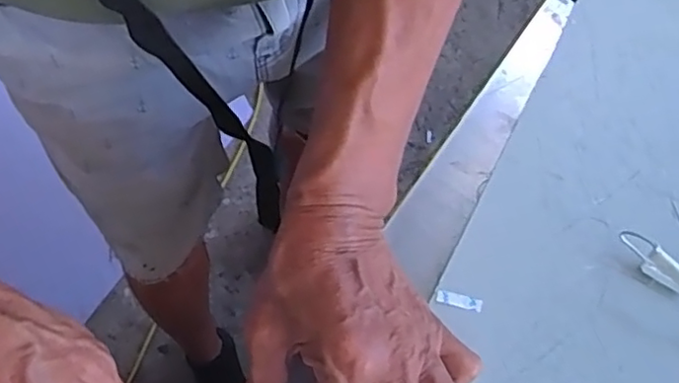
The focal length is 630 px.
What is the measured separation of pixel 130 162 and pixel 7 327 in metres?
0.26

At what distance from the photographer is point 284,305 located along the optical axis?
302 millimetres

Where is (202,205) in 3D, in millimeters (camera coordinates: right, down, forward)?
(-146, 15, 672)

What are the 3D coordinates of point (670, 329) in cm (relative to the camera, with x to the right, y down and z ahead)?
(18.2, 7.6, 34.7)

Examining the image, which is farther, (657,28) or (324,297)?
(657,28)

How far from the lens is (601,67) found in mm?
400

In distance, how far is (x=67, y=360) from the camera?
287 millimetres

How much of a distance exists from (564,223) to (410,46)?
0.15 metres

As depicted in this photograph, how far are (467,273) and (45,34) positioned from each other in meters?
0.29

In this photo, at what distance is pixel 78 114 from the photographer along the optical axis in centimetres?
45.6

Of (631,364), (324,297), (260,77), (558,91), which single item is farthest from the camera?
(260,77)

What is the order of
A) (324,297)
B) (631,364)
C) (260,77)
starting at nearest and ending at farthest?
(324,297)
(631,364)
(260,77)

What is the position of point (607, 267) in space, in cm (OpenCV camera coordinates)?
(15.2, 4.3, 35.8)

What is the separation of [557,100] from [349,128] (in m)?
0.17

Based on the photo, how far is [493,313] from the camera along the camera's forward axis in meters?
0.35

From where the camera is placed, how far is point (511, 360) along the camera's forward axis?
34.4cm

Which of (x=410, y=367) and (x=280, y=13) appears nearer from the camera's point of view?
(x=410, y=367)

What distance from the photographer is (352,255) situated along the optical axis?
0.31 metres

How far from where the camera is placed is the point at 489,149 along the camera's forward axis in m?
0.39

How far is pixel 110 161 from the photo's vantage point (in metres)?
0.51

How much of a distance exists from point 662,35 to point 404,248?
0.22 meters

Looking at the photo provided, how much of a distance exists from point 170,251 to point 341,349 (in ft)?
1.36

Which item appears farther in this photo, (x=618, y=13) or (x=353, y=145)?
(x=618, y=13)
